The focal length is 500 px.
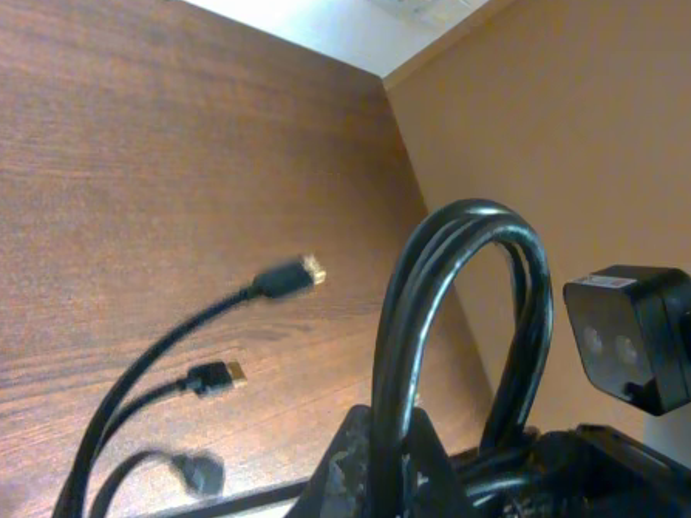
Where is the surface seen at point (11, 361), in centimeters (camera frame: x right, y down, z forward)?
(-23.0, 7.1, 37.1)

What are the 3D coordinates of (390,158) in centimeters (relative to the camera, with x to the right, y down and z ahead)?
(7.9, -17.3, 86.3)

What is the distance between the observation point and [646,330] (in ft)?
0.466

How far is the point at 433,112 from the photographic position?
87.6 cm

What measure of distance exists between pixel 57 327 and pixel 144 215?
0.129 meters

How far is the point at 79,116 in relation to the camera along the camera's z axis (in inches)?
18.69

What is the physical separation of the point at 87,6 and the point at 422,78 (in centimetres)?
54.2

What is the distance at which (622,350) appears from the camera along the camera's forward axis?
6.05 inches

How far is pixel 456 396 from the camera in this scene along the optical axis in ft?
2.470

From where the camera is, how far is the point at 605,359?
16.5 cm

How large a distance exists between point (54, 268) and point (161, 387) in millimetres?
124

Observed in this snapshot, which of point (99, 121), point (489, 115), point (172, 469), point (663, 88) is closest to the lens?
point (172, 469)

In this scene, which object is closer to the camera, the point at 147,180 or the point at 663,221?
the point at 147,180

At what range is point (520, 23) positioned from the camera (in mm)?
765

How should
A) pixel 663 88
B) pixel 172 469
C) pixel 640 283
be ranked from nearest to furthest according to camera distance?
pixel 640 283 < pixel 172 469 < pixel 663 88

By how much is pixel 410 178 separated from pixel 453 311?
248 millimetres

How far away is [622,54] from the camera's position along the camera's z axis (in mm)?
669

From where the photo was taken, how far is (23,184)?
0.419 metres

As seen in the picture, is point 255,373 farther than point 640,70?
No

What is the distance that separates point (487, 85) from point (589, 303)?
2.382 ft

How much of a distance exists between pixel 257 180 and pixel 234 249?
10.6 centimetres

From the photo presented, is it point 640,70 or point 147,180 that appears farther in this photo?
point 640,70

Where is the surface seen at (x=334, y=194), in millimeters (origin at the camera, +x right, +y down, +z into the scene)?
(-13, -91, 711)
